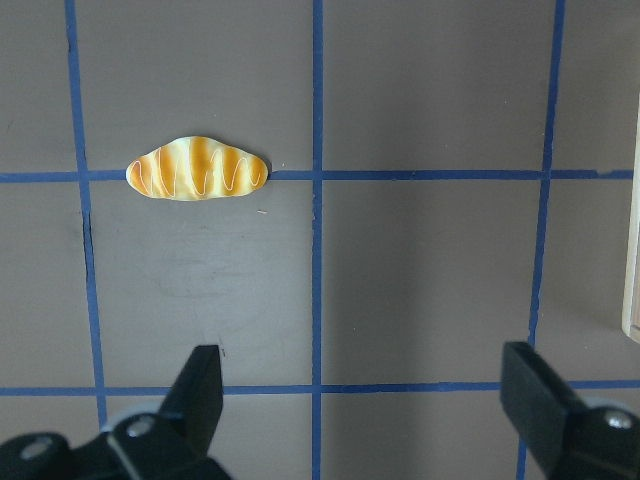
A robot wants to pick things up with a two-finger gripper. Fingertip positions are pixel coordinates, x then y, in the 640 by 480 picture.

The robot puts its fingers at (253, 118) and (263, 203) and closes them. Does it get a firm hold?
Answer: No

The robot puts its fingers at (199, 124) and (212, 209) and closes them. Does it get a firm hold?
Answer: Yes

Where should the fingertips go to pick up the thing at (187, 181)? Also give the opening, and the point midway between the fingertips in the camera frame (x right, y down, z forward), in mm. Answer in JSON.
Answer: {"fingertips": [[195, 126], [204, 209]], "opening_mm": 83, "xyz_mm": [-129, -70, 471]}

